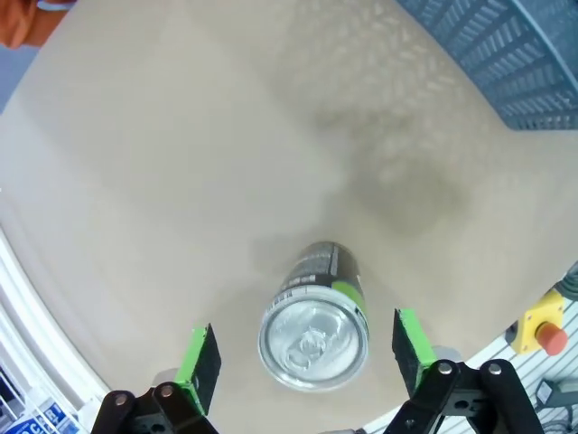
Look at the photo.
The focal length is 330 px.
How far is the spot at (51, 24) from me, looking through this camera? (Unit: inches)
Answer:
around 10.3 in
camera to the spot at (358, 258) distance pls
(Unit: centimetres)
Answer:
around 28.1 cm
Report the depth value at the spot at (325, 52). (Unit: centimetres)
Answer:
around 25.1 cm
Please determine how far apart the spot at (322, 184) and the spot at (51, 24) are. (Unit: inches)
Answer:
around 15.6 in
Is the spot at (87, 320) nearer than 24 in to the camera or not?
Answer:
yes
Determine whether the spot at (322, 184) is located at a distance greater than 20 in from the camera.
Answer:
no
